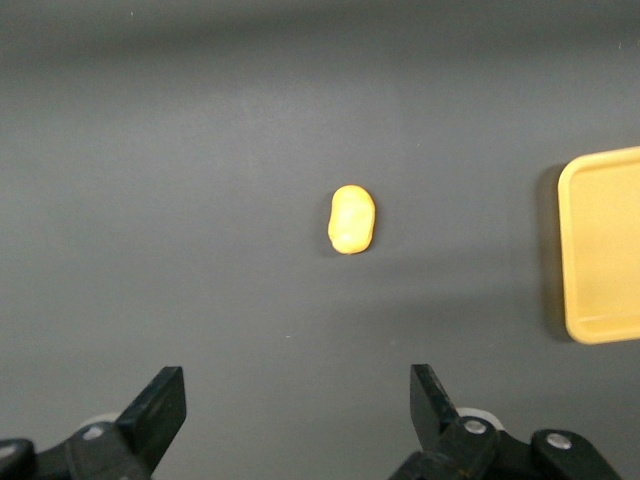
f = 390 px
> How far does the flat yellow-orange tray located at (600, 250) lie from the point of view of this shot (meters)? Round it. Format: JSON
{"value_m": 0.55}
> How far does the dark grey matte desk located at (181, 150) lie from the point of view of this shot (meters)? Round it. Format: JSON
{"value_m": 0.55}
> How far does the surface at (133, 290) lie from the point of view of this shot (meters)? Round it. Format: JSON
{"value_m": 0.59}
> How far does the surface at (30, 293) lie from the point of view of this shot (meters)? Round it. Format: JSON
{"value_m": 0.60}
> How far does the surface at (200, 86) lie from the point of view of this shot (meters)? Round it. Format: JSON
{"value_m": 0.54}
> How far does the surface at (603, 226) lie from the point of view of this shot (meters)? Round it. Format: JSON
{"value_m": 0.54}
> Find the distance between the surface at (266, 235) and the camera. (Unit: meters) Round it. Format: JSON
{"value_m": 0.57}
